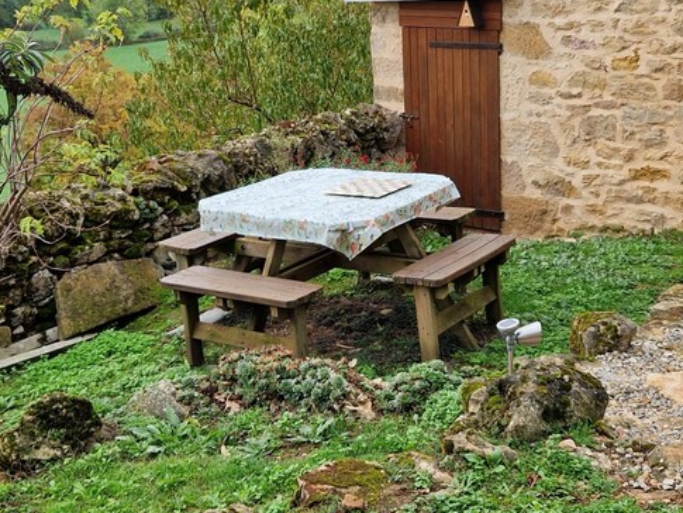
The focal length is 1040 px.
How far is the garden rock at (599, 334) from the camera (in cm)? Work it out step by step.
Edge pixels: (568, 334), (636, 334)
Physical size ≈ 36.1 cm
Size in pixels = 636 - 568 = 68 px
Distance = focal length · physical size / size in pixels = 1040 · 36.1 / 68 = 552.1 cm
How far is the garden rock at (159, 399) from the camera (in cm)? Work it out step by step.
Edge pixels: (130, 398), (190, 411)
Physical size ≈ 30.2 cm
Size in pixels = √((190 - 130)² + (411 - 398)²) = 61 px
Distance = focal length · physical size / size in pixels = 1040 · 30.2 / 61 = 514.9 cm
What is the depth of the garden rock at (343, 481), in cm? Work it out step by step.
Edge pixels: (297, 480), (389, 485)
Physical size ≈ 33.2 cm
Size in pixels = √((389 - 297)² + (485 - 480)²) = 92 px
Distance = focal length · physical size / size in pixels = 1040 · 33.2 / 92 = 375.3 cm
